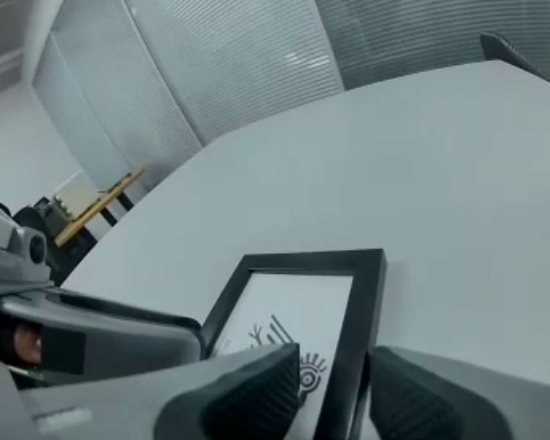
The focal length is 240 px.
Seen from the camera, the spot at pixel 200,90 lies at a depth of 145.7 centimetres.
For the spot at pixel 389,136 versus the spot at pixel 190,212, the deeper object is the spot at pixel 190,212.
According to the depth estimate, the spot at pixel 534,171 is 12.9 centimetres from the camera.
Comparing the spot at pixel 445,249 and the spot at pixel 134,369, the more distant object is the spot at pixel 445,249.
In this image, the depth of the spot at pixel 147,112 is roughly 176.3 centimetres.
